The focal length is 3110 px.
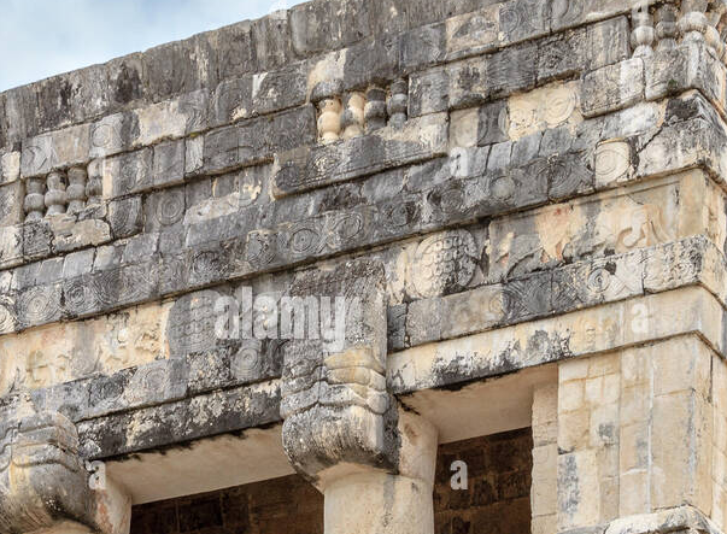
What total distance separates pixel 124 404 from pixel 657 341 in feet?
14.5

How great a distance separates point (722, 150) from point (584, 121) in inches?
42.0

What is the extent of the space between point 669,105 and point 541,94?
3.64 ft

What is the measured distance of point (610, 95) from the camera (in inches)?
874

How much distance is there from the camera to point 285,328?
74.8 ft

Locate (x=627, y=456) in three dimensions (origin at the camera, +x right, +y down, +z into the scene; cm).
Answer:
(178, 128, 2104)

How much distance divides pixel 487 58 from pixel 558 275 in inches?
79.1

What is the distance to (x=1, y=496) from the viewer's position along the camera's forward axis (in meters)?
23.1

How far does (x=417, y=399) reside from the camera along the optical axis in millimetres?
22249

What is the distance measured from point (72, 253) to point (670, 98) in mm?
5150

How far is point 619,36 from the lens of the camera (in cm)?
2241

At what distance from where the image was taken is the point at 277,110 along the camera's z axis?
23.8m

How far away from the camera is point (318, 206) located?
23.2m

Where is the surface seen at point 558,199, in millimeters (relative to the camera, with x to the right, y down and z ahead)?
(1378, -476, 22044)

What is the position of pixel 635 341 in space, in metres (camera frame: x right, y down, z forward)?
(1.86, 0.51, 21.30)

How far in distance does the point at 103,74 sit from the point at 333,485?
14.4 feet

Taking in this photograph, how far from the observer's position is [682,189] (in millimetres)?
21615

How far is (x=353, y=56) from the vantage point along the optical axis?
23.5 metres
